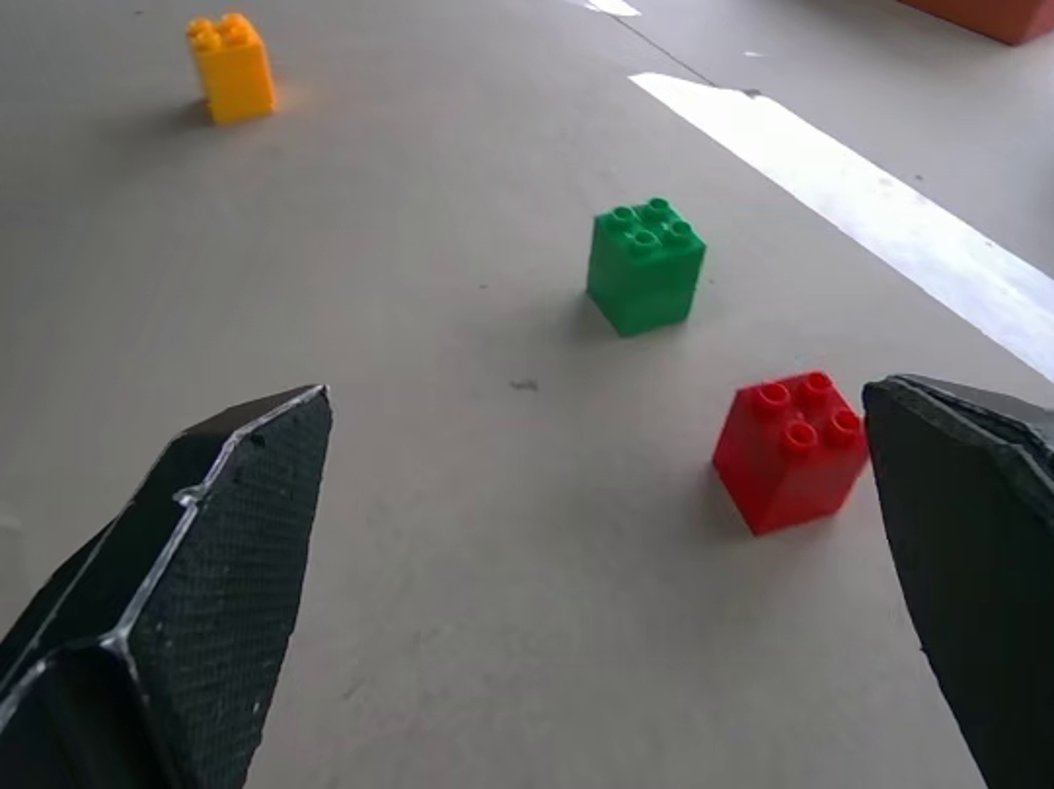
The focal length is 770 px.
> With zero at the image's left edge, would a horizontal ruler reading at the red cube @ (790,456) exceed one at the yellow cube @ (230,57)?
Yes
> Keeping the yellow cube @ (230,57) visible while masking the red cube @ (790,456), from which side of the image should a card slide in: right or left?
Right
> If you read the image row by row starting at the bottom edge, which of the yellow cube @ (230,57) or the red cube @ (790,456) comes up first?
The red cube
